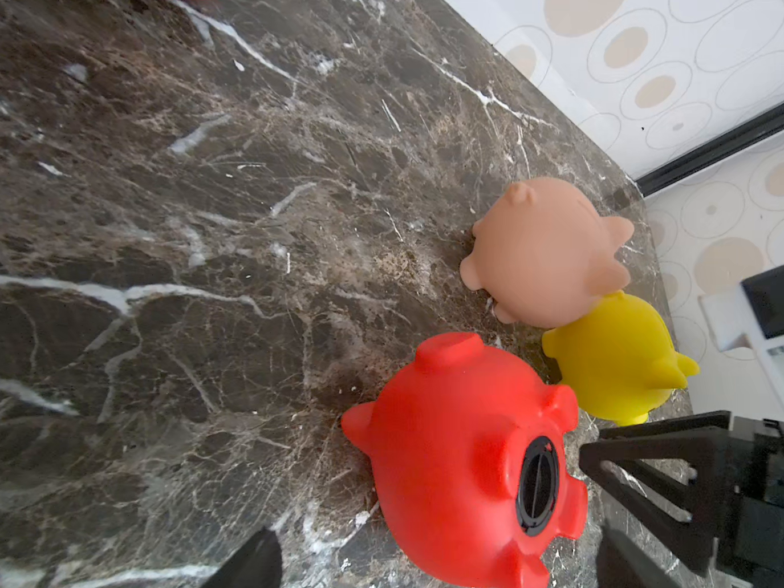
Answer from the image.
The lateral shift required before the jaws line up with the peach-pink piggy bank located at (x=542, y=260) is 0.08 m right.
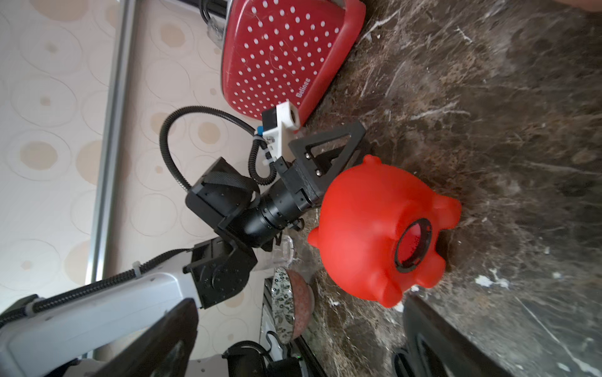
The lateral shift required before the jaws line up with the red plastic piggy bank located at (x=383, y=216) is 0.06 m right.
